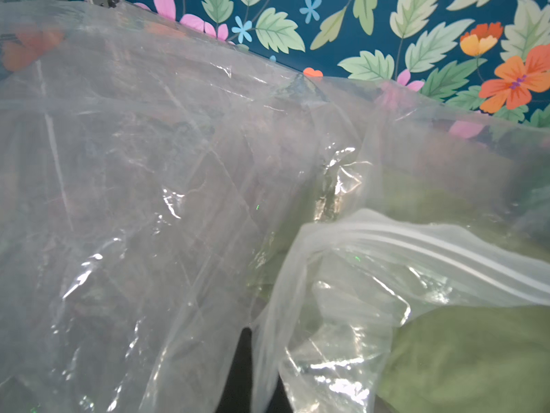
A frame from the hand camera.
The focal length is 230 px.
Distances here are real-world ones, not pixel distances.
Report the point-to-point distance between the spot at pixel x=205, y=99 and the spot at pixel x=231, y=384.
Approx. 10.8 inches
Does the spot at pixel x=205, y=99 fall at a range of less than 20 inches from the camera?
Yes
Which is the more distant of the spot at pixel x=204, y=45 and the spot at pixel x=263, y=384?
The spot at pixel x=204, y=45
